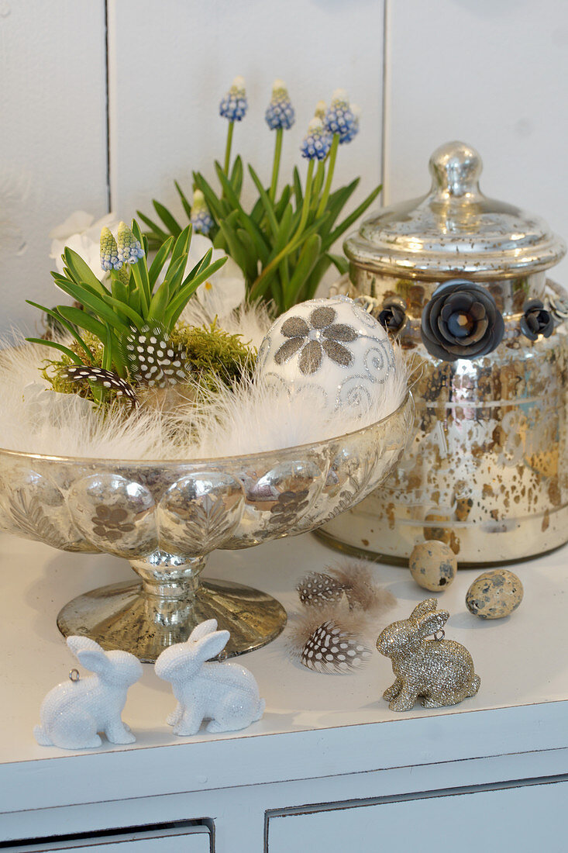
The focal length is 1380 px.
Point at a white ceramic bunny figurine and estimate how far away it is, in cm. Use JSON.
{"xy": [208, 684], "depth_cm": 74.7}
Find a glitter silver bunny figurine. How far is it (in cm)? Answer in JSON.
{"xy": [426, 661], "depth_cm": 77.5}
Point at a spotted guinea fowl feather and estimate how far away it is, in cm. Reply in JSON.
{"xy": [103, 381], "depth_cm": 80.7}
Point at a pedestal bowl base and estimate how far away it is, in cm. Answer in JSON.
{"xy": [171, 617], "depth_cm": 84.6}
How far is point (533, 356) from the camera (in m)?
0.92
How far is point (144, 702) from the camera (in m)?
0.79
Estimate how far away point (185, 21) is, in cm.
110.0
